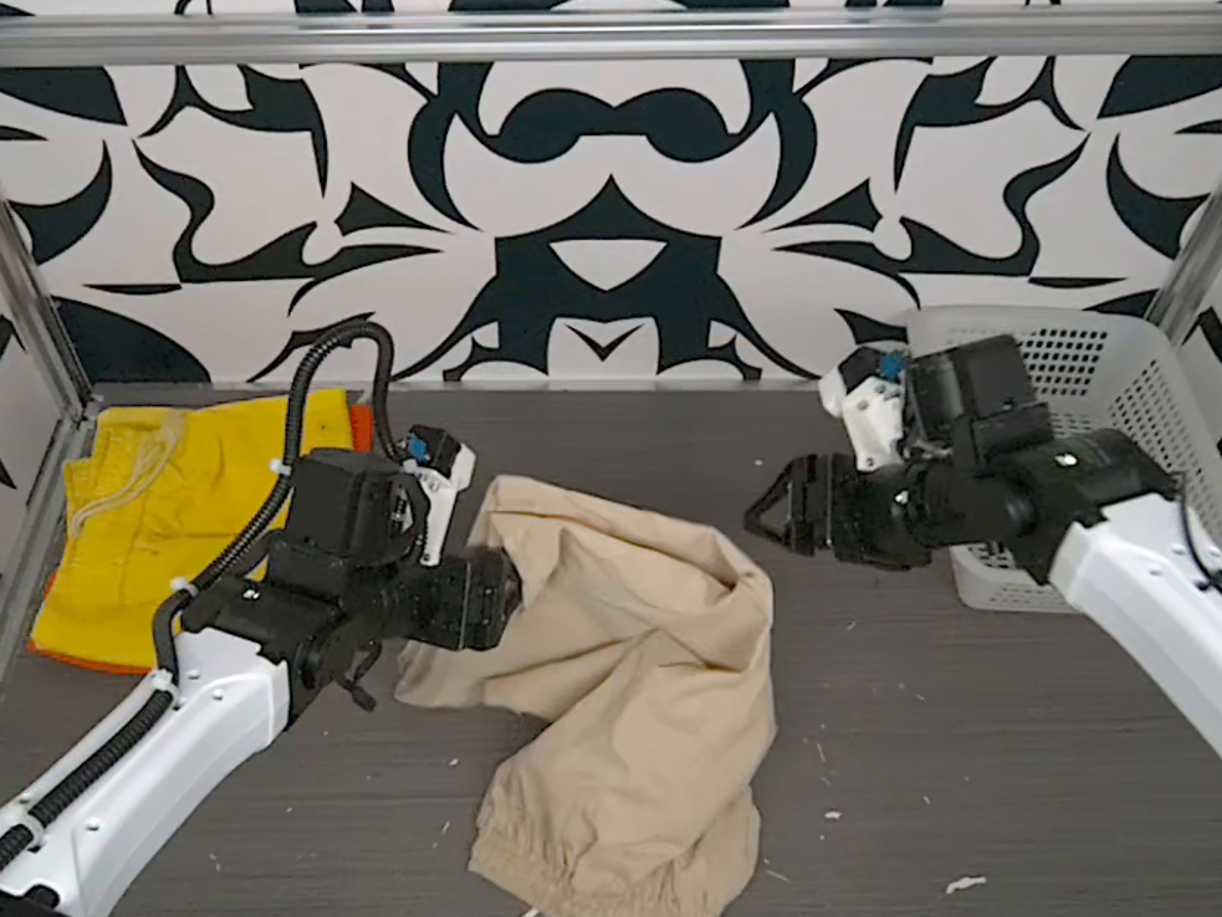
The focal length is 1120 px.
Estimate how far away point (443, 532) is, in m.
0.766
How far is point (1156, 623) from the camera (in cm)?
53.7
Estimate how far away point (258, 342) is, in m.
1.241
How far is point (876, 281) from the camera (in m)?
1.189
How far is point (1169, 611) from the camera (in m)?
0.528
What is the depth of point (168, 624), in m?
0.597
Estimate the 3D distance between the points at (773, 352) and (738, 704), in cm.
55.6
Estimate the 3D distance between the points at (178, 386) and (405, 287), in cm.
30.9
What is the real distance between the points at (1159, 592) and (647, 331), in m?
0.767
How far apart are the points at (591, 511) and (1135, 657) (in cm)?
36.6
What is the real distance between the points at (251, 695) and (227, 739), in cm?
2.4
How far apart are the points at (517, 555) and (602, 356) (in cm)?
52.8
